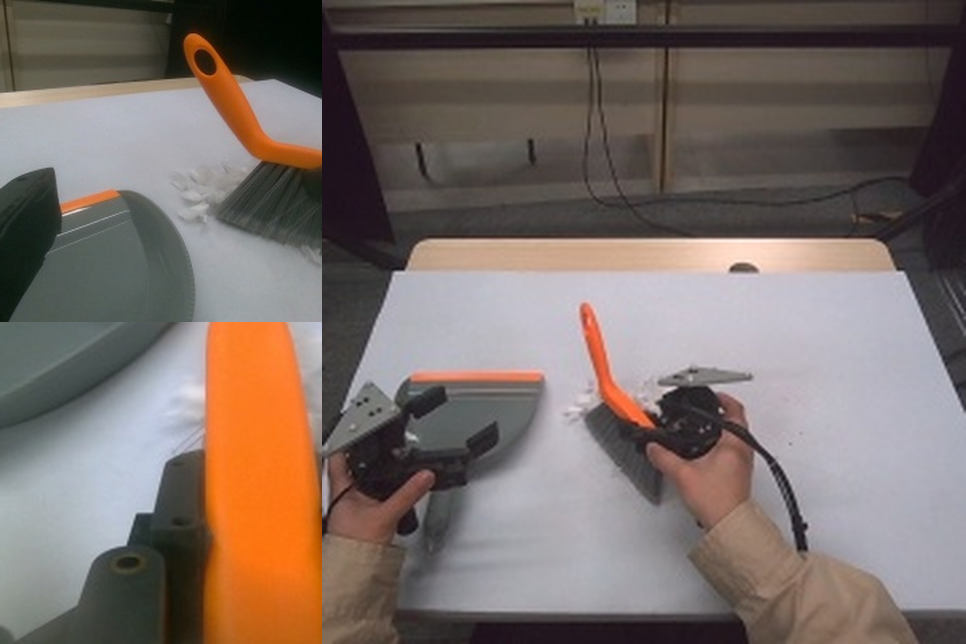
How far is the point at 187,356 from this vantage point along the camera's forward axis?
213 millimetres

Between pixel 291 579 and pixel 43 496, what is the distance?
0.148m

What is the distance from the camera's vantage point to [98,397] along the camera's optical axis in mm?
224

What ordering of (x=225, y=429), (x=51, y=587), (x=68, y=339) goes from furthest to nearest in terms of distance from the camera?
1. (x=68, y=339)
2. (x=51, y=587)
3. (x=225, y=429)

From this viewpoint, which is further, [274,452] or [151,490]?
[151,490]

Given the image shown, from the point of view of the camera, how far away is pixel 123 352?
219mm

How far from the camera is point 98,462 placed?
0.200m

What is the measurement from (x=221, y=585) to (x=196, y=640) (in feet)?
0.037

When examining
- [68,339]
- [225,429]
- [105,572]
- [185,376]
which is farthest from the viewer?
[68,339]

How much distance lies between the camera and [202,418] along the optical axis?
18.9cm

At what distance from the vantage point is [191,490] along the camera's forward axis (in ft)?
0.293

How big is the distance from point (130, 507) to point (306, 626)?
0.117 meters

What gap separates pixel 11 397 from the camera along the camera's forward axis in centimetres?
20.2

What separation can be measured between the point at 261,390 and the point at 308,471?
19 millimetres

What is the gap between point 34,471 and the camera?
215 millimetres

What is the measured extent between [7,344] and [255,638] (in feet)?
0.859

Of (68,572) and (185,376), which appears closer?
(68,572)

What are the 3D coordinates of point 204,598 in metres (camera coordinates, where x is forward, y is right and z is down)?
(0.078, 0.008, 0.019)

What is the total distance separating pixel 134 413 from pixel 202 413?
1.33 inches

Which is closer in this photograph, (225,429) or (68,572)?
(225,429)

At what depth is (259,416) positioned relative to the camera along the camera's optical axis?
0.088 m

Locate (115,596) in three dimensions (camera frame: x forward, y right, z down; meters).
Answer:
(0.064, -0.006, 0.015)

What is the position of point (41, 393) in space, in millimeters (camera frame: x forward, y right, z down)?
(210, -52, -40)
